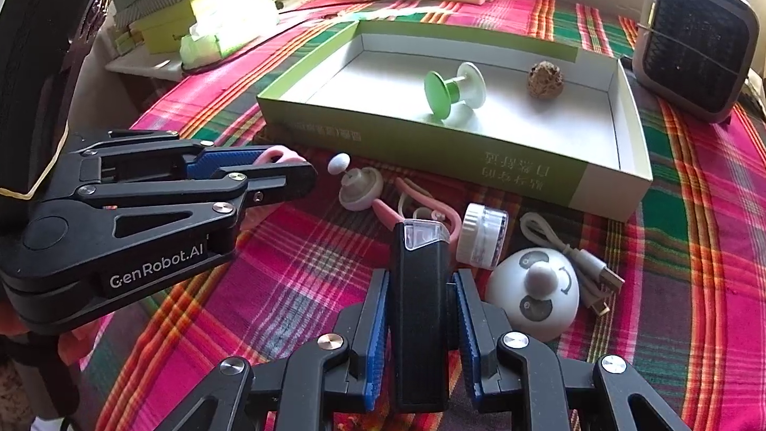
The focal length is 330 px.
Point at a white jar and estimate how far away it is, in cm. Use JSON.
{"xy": [481, 236], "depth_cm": 13.1}
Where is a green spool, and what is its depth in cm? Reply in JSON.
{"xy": [452, 91], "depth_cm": 20.1}
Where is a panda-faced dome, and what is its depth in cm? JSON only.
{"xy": [534, 297], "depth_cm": 11.6}
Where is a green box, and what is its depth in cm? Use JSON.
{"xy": [606, 181], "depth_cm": 14.1}
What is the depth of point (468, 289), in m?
0.102
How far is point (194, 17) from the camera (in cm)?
35.8
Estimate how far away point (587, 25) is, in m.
0.362
